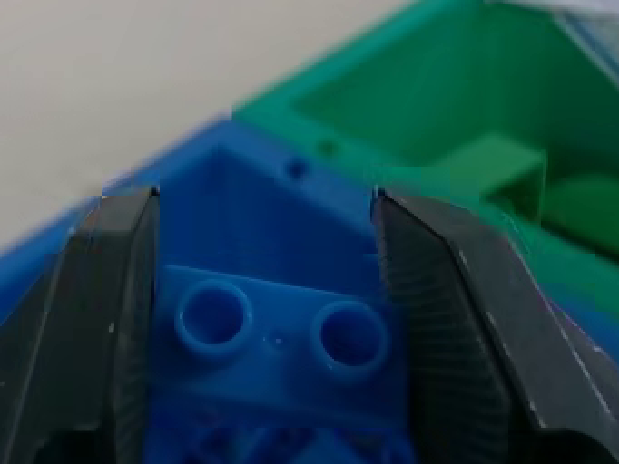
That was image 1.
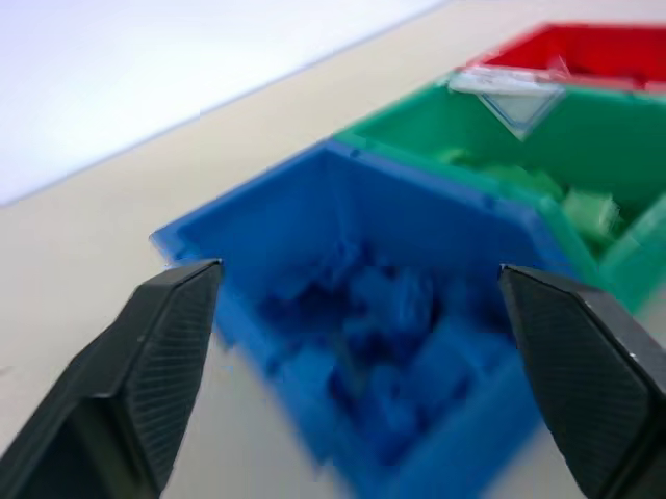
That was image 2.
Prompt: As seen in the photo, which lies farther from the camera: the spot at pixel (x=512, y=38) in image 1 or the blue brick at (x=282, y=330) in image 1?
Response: spot at pixel (x=512, y=38) in image 1

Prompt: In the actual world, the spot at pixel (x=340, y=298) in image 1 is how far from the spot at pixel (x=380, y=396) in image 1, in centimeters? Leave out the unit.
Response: 1.2

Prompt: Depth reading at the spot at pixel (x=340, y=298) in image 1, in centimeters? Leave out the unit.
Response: 8.7

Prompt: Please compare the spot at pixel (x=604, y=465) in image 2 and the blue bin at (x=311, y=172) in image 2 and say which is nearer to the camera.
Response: spot at pixel (x=604, y=465) in image 2

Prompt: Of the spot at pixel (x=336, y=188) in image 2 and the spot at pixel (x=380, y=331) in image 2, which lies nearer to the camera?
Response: spot at pixel (x=380, y=331) in image 2

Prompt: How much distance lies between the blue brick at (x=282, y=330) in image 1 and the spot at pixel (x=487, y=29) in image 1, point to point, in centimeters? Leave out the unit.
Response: 18.7

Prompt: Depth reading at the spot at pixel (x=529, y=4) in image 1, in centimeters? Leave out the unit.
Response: 23.4

